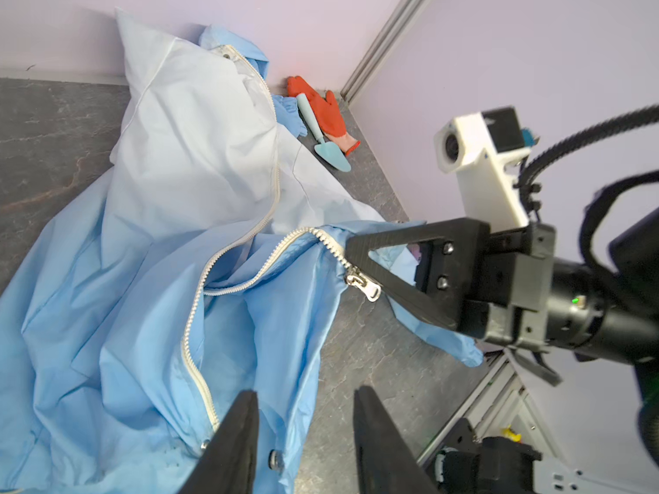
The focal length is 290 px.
Query: If I'm looking through this camera, how far away is the spot at pixel (66, 382)? Roughly is fine.
Result: 275 mm.
Query: camera distance: the spot at pixel (308, 10) less than the spot at pixel (83, 207)? (Y/N)
Result: N.
Query: Which is farther out, the spot at pixel (448, 42) or the spot at pixel (49, 324)?
Result: The spot at pixel (448, 42).
Query: What's the distance from my viewpoint to the spot at pixel (139, 128)? Roughly is fine.
Result: 331 mm.
